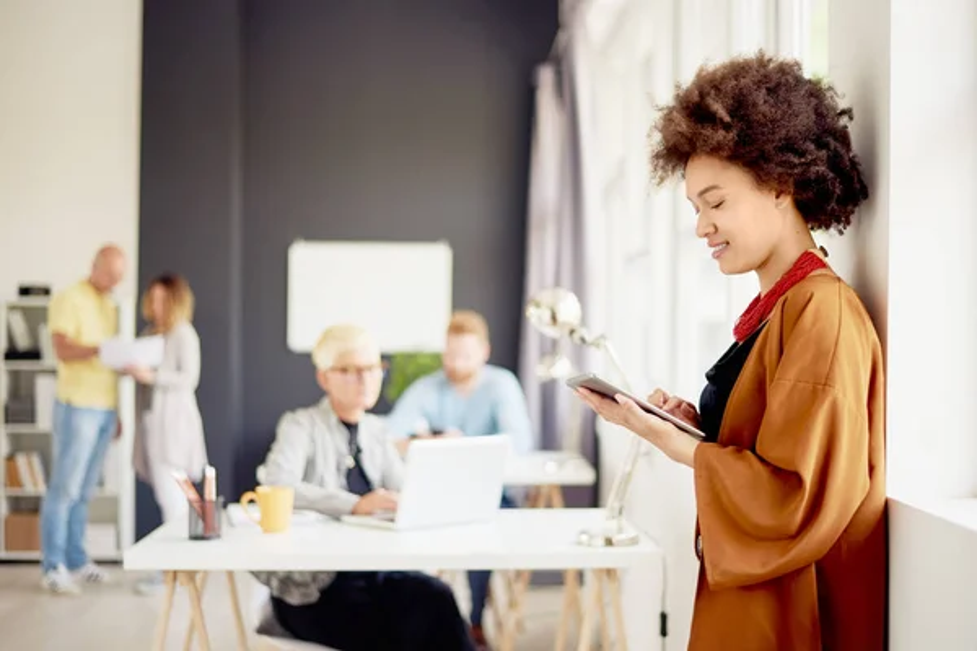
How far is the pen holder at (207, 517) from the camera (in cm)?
282.8
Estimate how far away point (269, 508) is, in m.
2.93
